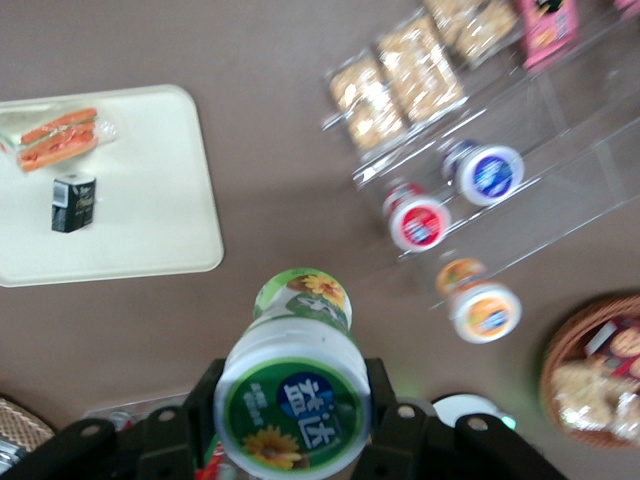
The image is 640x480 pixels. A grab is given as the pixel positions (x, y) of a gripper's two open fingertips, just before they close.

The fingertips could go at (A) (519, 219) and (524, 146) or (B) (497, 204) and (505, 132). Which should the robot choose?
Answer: B

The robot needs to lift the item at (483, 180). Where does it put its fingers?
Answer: [[460, 205], [500, 135]]

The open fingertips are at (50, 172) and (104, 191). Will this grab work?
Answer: No

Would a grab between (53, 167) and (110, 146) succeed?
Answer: No

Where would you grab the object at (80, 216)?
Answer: [[49, 203], [103, 203]]

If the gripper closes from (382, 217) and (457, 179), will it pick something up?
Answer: No

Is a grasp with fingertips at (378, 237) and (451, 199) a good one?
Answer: Yes

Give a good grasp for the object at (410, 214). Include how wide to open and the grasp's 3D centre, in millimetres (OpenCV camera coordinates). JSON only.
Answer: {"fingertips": [[384, 238], [445, 195]], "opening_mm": 80, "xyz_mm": [98, -25, 418]}

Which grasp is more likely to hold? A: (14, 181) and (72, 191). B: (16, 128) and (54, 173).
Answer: B

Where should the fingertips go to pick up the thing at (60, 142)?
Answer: [[16, 122], [57, 176]]

